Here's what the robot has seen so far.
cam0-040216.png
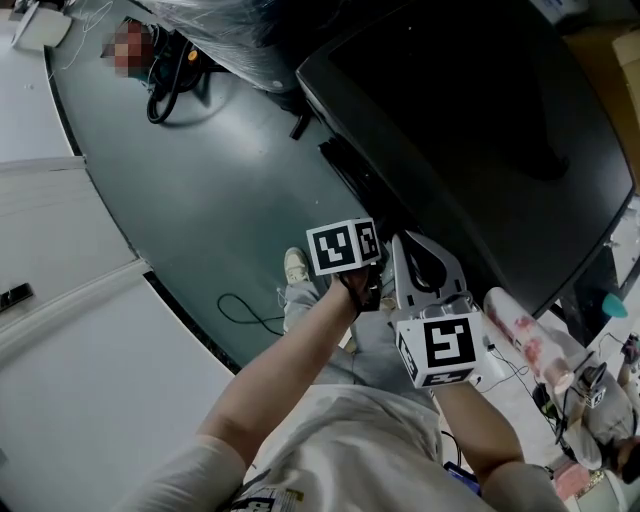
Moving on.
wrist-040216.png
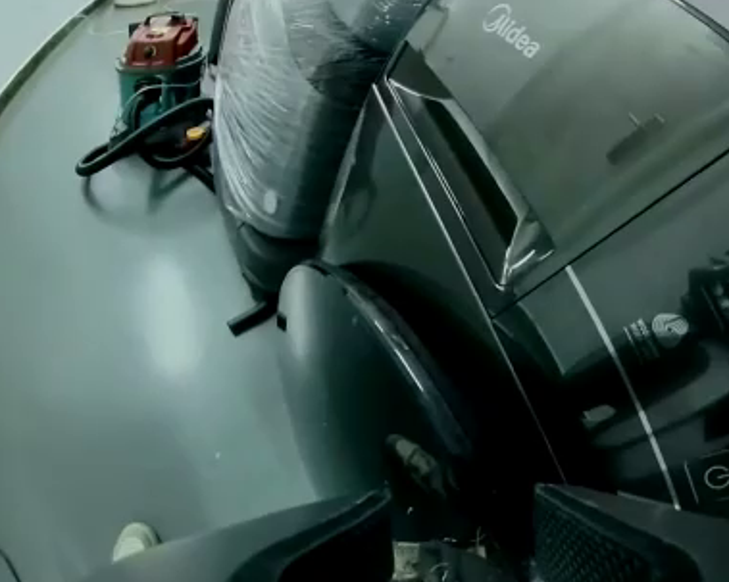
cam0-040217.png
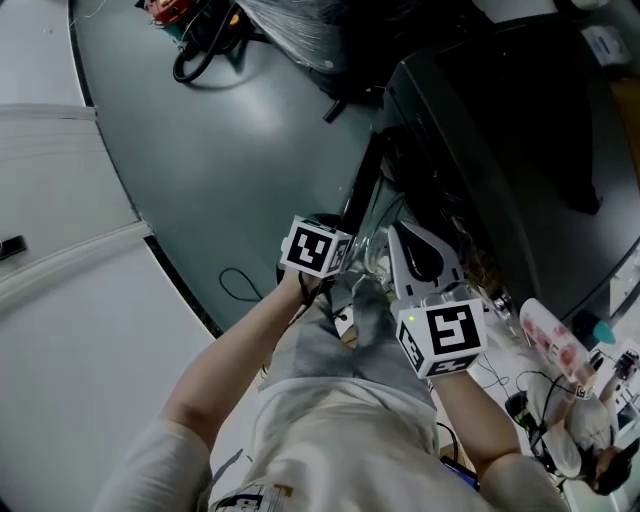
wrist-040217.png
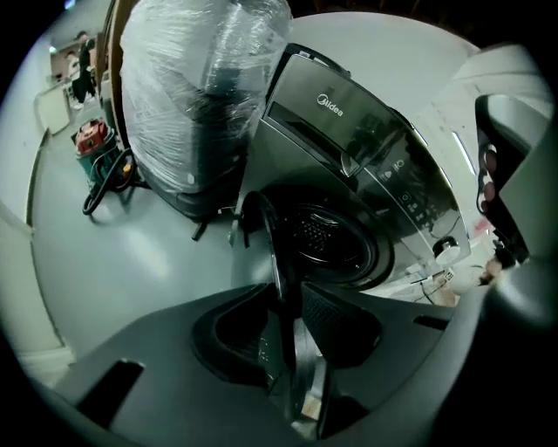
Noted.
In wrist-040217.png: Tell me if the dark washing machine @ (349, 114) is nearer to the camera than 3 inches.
Nope.
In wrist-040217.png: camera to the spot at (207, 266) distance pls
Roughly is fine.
26 inches.
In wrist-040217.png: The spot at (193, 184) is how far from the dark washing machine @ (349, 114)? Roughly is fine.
25 inches.
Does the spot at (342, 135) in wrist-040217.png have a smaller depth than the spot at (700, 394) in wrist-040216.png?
Nope.
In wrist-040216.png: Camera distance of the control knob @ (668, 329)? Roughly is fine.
2 inches.
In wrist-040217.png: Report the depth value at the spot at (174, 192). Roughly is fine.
22 inches.
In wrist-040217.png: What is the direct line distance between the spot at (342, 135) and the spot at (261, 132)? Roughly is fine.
6 inches.
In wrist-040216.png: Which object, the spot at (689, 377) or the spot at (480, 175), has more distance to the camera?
The spot at (480, 175).
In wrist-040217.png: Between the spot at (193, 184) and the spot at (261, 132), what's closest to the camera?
The spot at (261, 132).
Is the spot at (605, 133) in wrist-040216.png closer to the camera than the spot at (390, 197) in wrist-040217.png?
Yep.
